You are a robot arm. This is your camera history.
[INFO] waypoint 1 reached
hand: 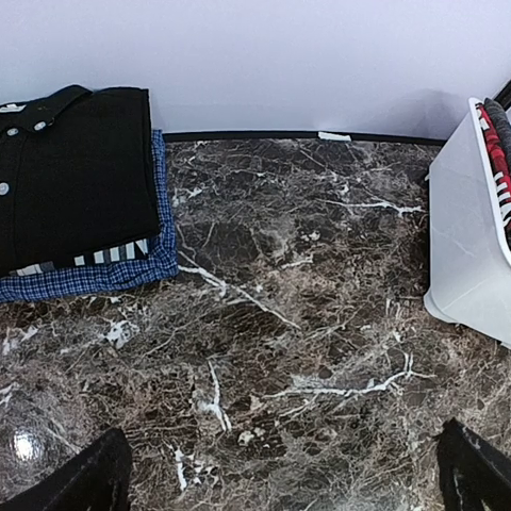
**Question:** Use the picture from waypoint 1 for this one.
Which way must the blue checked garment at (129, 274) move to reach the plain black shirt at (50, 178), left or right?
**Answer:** Left

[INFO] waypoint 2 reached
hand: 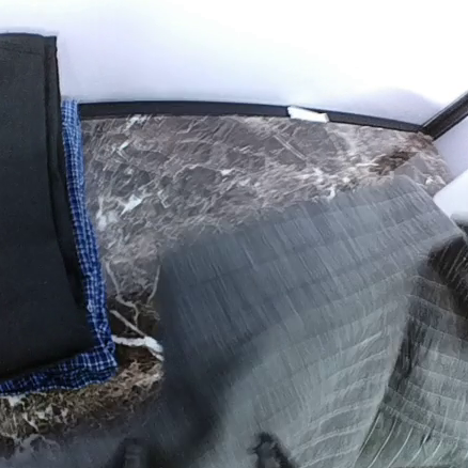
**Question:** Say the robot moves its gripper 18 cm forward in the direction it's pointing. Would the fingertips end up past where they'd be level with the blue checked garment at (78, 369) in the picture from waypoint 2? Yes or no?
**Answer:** Yes

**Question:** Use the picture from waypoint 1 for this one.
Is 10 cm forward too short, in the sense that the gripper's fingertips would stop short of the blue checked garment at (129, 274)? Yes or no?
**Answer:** Yes

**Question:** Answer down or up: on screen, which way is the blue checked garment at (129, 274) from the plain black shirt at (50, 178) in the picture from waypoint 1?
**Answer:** Down

